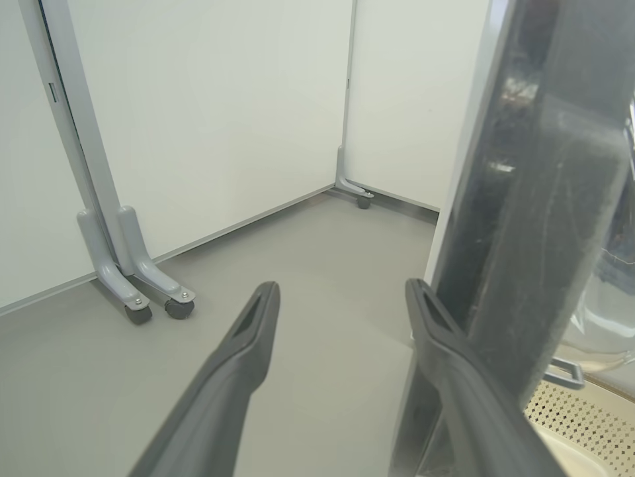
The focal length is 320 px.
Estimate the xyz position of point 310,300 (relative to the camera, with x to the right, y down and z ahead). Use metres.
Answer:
(-0.015, 0.143, 0.737)

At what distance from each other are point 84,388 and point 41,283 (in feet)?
0.997

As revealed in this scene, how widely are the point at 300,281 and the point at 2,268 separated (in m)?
0.584

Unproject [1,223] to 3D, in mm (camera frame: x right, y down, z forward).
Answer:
(-569, -27, 585)

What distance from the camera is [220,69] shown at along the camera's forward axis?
76.4cm

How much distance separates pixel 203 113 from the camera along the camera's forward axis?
2.536 feet

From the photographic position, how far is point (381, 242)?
39.31 inches

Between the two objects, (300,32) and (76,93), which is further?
(300,32)

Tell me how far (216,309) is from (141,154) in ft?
1.204

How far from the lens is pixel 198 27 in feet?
2.271

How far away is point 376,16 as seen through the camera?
957 millimetres

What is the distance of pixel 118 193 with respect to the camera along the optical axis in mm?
701

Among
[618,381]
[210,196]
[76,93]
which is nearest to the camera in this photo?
[618,381]

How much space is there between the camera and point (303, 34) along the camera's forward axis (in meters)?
0.898

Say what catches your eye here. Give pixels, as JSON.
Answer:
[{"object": "door", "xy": [535, 199]}]

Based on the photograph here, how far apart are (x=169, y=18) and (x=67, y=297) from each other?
0.589 metres

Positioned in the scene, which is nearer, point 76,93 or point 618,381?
point 618,381

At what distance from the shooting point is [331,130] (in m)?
1.133
